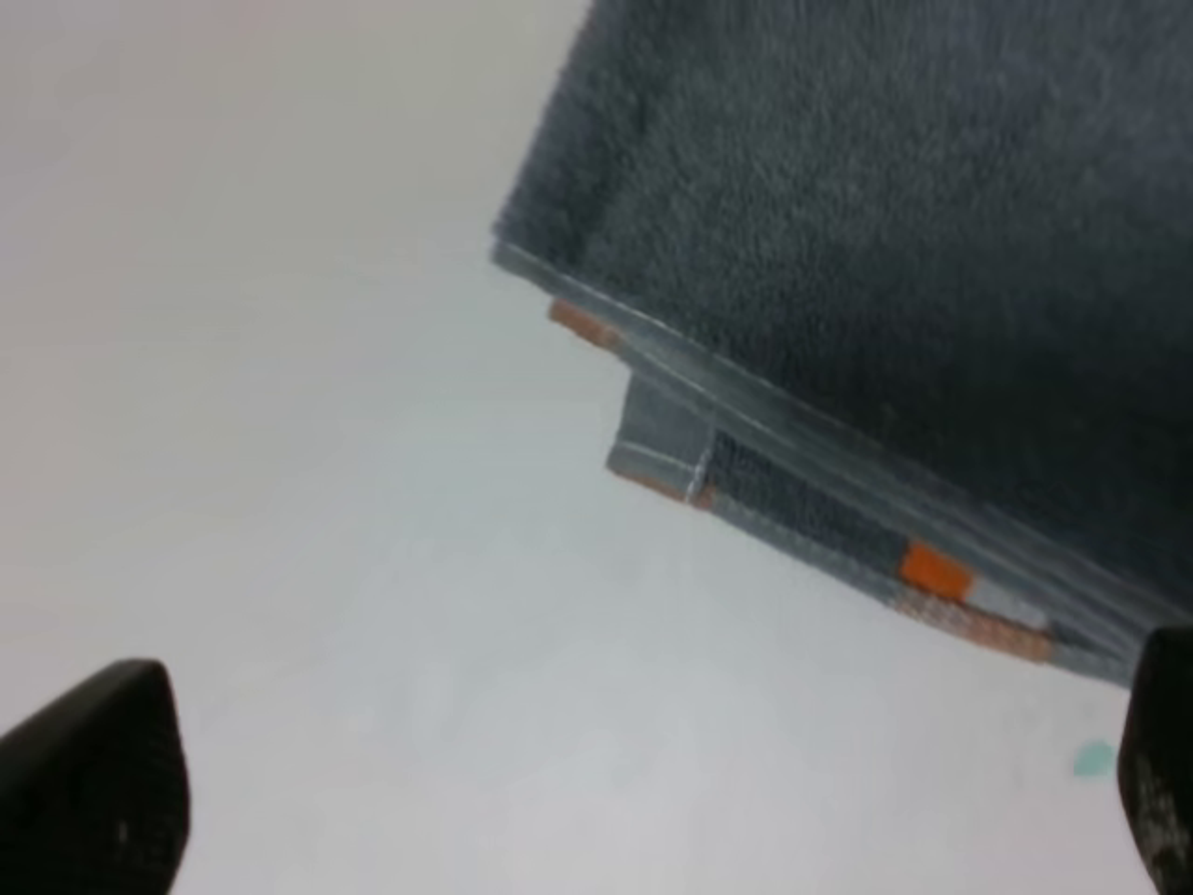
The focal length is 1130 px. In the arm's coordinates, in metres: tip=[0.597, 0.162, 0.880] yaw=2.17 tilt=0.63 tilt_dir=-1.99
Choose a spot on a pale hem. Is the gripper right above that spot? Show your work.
Pale hem: pixel (783, 420)
Where the gripper would land: (815, 668)
Offset right in the picture ≈ 0.005 m (measured parallel to the ground, though from here the point appears left of the landing spot)
Offset up in the picture ≈ 0.043 m
Picture right, in the arm's axes = (cos(yaw), sin(yaw)) = (cos(2.17), sin(2.17)) = (-0.564, 0.826)
Picture up, in the arm's axes = (-sin(yaw), cos(yaw)) = (-0.826, -0.564)
Move = offset right × picture right + offset up × picture up = 0.005 × (-0.564, 0.826) + 0.043 × (-0.826, -0.564) = (-0.038, -0.020) m
Goal = tip + move = (0.597, 0.162) + (-0.038, -0.020) = (0.559, 0.142) m
Distance to move = √((-0.038)² + (-0.020)²) = 0.043 m
Lined up (within 0.02 m)? 0.043 ≥ 0.02, so no
